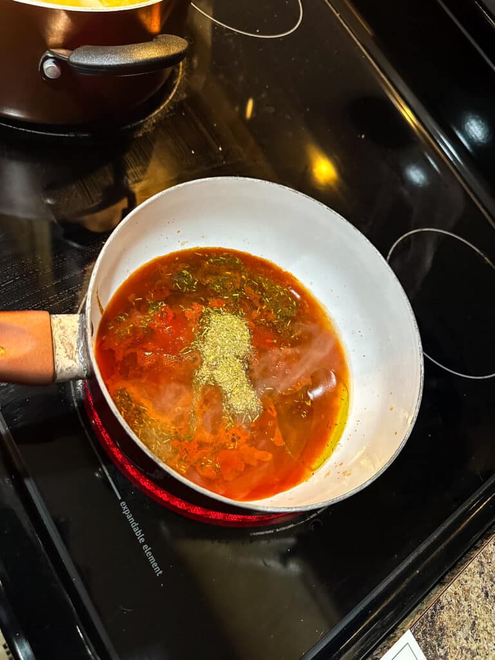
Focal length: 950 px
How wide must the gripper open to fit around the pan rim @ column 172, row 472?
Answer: 173 mm, roughly.
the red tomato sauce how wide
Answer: That'd be about 150 mm.
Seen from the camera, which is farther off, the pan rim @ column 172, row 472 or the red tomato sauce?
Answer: Farther: the red tomato sauce
